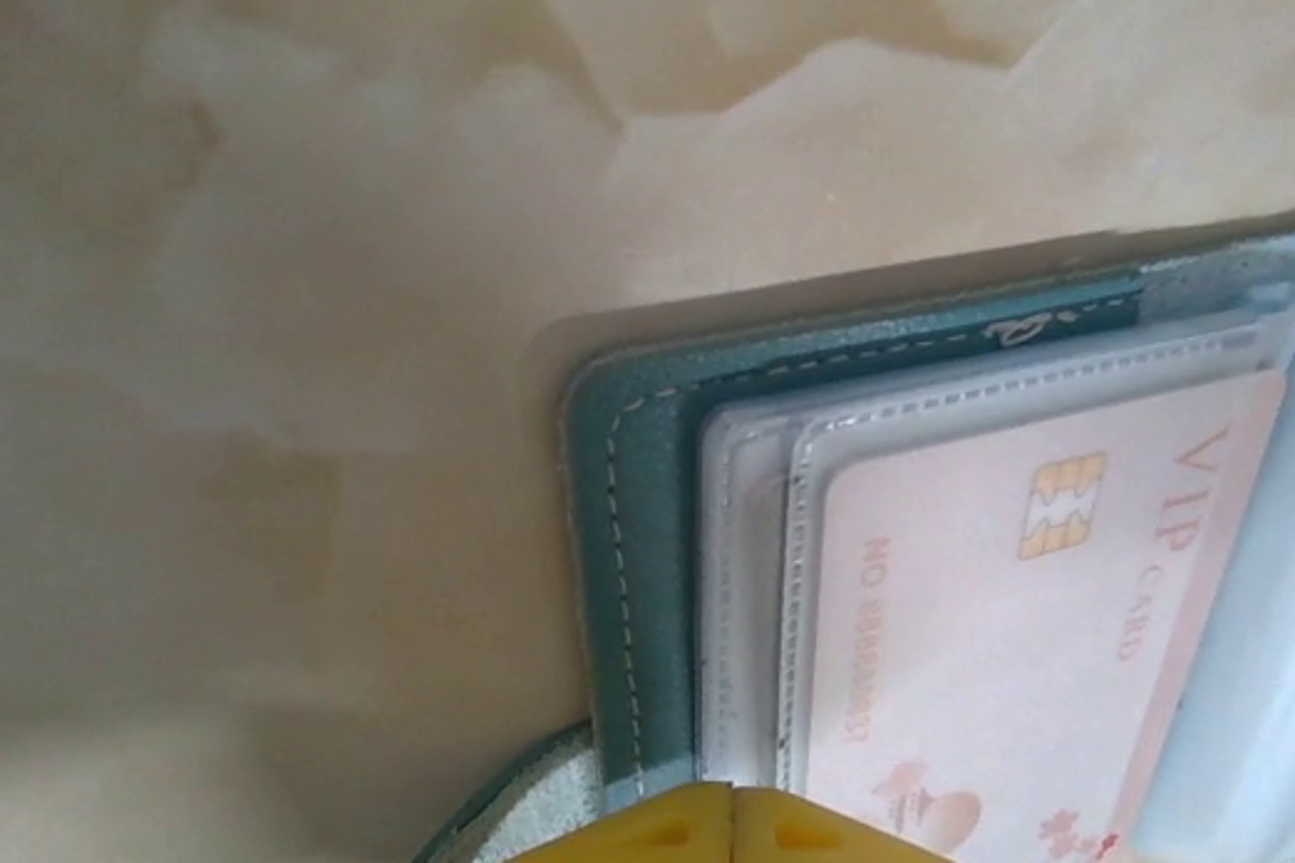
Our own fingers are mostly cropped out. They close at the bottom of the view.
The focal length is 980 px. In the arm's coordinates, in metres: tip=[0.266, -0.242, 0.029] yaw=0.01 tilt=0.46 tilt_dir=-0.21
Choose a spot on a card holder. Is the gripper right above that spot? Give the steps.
Card holder: at (623, 596)
Where the gripper would land: (704, 784)
Offset right in the image ≈ -0.006 m
Offset up in the image ≈ 0.024 m
Image right, in the arm's axes = (cos(yaw), sin(yaw)) = (cos(0.01), sin(0.01)) = (1.000, 0.010)
Image up, in the arm's axes = (-sin(yaw), cos(yaw)) = (-0.010, 1.000)
Move = offset right × image right + offset up × image up = -0.006 × (1.000, 0.010) + 0.024 × (-0.010, 1.000) = (-0.006, 0.024) m
New position = tip + move = (0.266, -0.242) + (-0.006, 0.024) = (0.260, -0.218) m
Length of the move = √((-0.006)² + 0.024²) = 0.025 m
Lined up (within 0.02 m)? 0.025 ≥ 0.02, so no
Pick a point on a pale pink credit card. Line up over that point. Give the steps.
Pale pink credit card: at (1015, 621)
Where the gripper would land: (704, 784)
Offset right in the image ≈ 0.036 m
Offset up in the image ≈ 0.011 m
Image right, in the arm's axes = (cos(yaw), sin(yaw)) = (cos(0.01), sin(0.01)) = (1.000, 0.010)
Image up, in the arm's axes = (-sin(yaw), cos(yaw)) = (-0.010, 1.000)
Move = offset right × image right + offset up × image up = 0.036 × (1.000, 0.010) + 0.011 × (-0.010, 1.000) = (0.036, 0.011) m
New position = tip + move = (0.266, -0.242) + (0.036, 0.011) = (0.302, -0.231) m
Length of the move = √(0.036² + 0.011²) = 0.038 m
Lined up before the move (within 0.02 m)? 0.038 ≥ 0.02, so no
